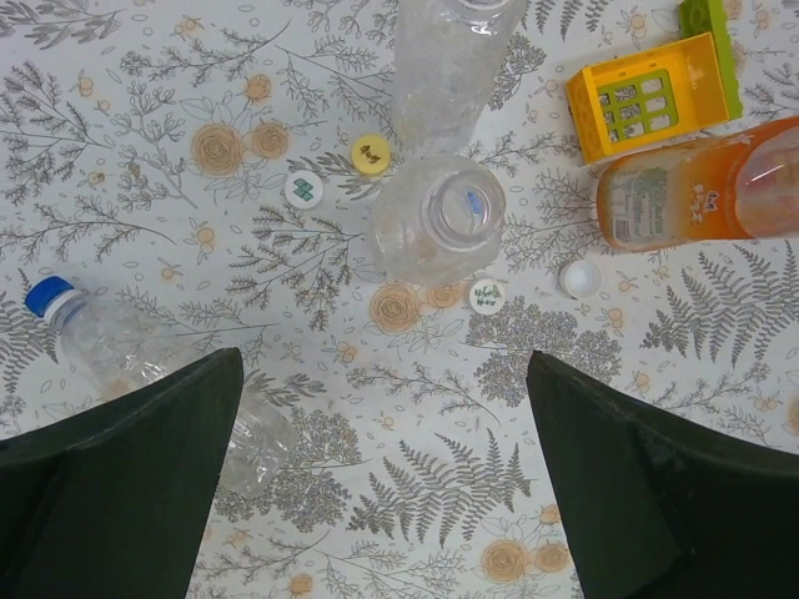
Dragging the orange bottle at [714, 187] to the left in the image: away from the centre or toward the centre? -> toward the centre
Would a gripper nudging the orange bottle at [714, 187] straight to the image's closest side edge push it left or right? -> right
To tow the blue cap at [51, 287] toward the nearer side edge of the picture, do you pull it left? -> yes
To place a cup beside the blue cap at [51, 287] on the side away from the round white cap at [487, 293], should it go left or right of the blue cap at [51, 287] in the image? -> left
First claim: the yellow cap at [370, 150] is closer to the camera than the orange bottle at [714, 187]. Second claim: the orange bottle at [714, 187] is closer to the camera than the yellow cap at [370, 150]. Which should be rejected, the first claim or the second claim? -> the first claim
